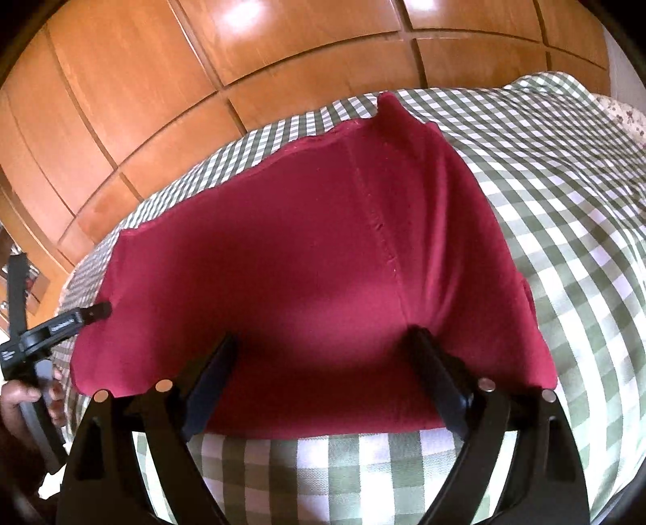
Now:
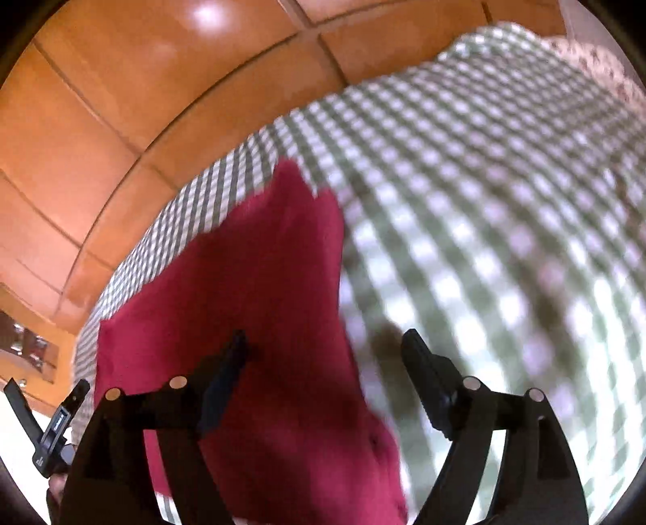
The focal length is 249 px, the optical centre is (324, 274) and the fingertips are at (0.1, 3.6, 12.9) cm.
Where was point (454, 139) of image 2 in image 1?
[521, 140]
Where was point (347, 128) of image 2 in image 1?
[434, 113]
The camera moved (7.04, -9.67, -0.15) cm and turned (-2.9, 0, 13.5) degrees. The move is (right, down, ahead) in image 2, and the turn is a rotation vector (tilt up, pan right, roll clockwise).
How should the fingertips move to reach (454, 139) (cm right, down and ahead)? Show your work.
Match in image 1: (521, 140)
Lens distortion: too large to triangulate
Depth ≈ 19.0 cm
Right of the camera ≈ 12.6 cm
Down from the camera ≈ -13.0 cm
From the fingertips = (right, down, depth) - fingertips = (12.6, -13.0, 19.0) - (0.1, 3.6, 12.9) = (12.5, -16.6, 6.1) cm
Between the fingers? no
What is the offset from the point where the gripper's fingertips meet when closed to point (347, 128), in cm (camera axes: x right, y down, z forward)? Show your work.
Match in image 1: (434, 113)
Lens distortion: too large to triangulate
Depth ≈ 26.1 cm
Right of the camera ≈ 2.8 cm
Down from the camera ≈ -17.5 cm
From the fingertips = (right, down, depth) - fingertips = (2.8, -17.5, 26.1) - (0.1, 3.6, 12.9) = (2.7, -21.1, 13.2) cm
Between the fingers? no
